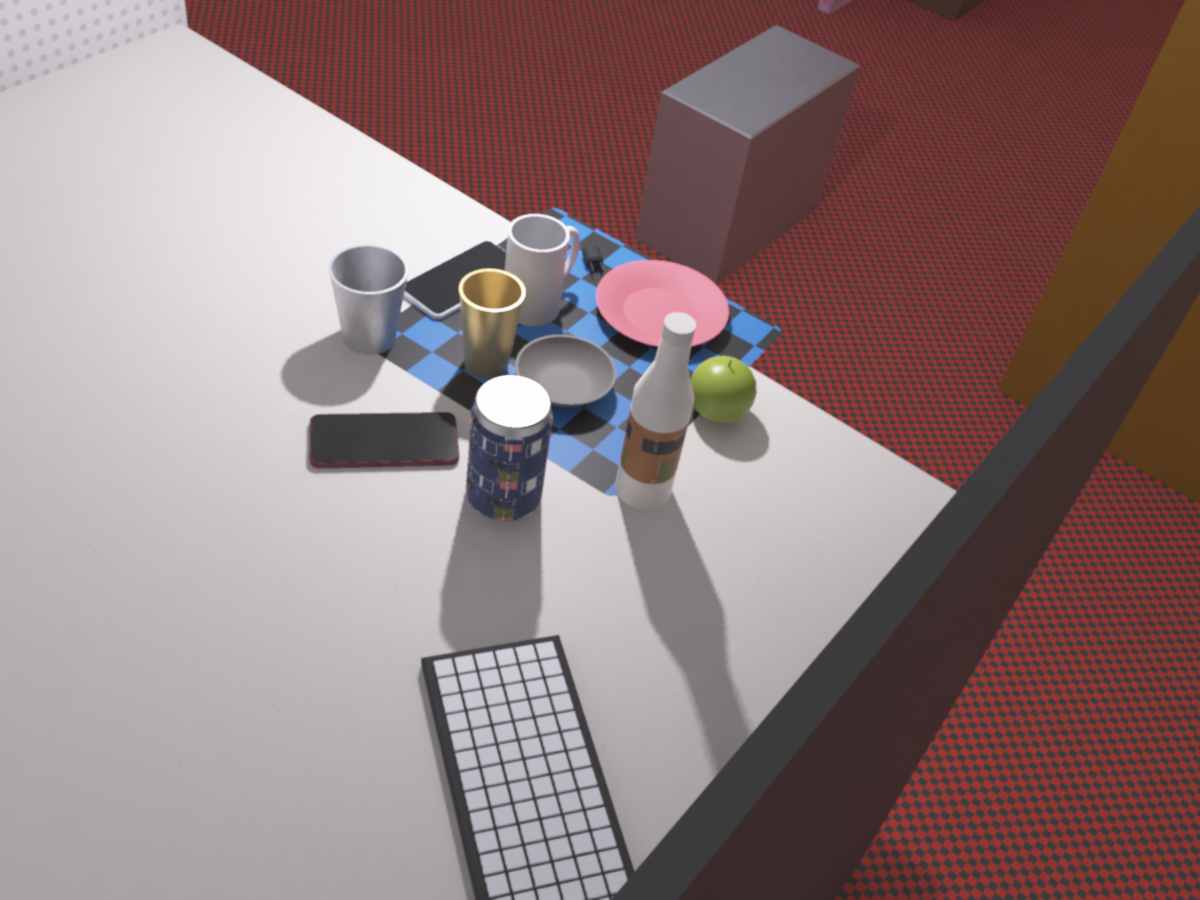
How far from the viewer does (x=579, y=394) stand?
1429 mm

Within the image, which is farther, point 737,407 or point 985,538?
point 737,407

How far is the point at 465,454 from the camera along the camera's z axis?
4.430ft

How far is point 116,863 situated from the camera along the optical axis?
1002 mm

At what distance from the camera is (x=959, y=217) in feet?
10.425

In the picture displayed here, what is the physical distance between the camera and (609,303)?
1.531 metres

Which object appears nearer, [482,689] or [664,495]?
[482,689]

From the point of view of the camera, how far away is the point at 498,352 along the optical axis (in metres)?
1.402

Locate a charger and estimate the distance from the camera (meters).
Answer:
(593, 257), 1.580 meters

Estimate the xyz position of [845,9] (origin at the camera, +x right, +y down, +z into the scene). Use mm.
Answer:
(748, -1342, 3881)

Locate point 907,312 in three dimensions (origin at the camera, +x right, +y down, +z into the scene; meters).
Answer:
(0.697, -0.312, 2.886)

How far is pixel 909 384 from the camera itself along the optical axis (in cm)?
271.5

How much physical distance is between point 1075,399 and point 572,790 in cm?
55.2

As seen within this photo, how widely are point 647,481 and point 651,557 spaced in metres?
0.077

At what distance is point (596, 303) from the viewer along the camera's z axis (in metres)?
1.549

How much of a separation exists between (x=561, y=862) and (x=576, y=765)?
0.293 feet

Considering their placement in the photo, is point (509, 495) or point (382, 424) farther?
point (382, 424)

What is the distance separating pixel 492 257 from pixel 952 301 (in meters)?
1.662
